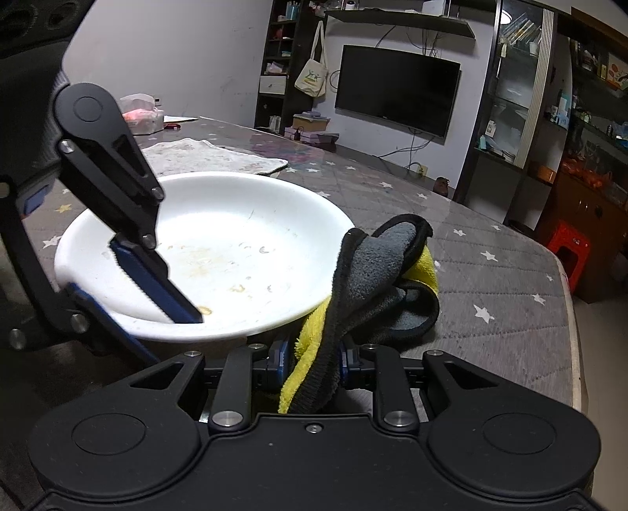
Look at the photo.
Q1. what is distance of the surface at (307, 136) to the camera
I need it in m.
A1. 2.317 m

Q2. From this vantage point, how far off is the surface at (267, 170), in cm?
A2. 44.3 cm

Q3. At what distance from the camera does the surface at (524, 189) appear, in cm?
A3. 161.9 cm

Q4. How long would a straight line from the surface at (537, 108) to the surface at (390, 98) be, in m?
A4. 1.208 m

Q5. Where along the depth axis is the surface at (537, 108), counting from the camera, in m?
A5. 1.155 m

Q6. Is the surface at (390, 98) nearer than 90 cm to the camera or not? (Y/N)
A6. N

